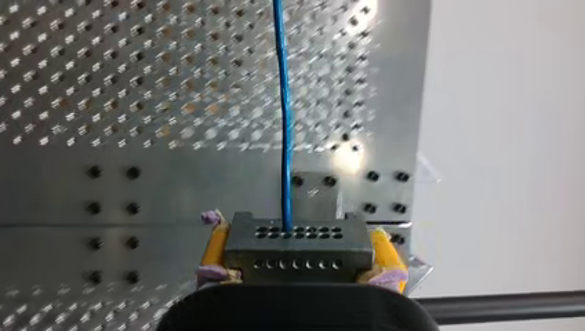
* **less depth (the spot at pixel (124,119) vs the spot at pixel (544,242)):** The spot at pixel (124,119)
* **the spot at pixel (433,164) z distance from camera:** 0.416 m
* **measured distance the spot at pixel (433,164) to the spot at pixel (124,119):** 0.291 m
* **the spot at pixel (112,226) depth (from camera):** 0.353 m
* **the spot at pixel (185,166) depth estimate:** 0.356 m
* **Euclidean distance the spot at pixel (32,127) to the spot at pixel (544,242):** 0.511 m
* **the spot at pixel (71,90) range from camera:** 0.336 m
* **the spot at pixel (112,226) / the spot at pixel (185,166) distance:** 0.080 m
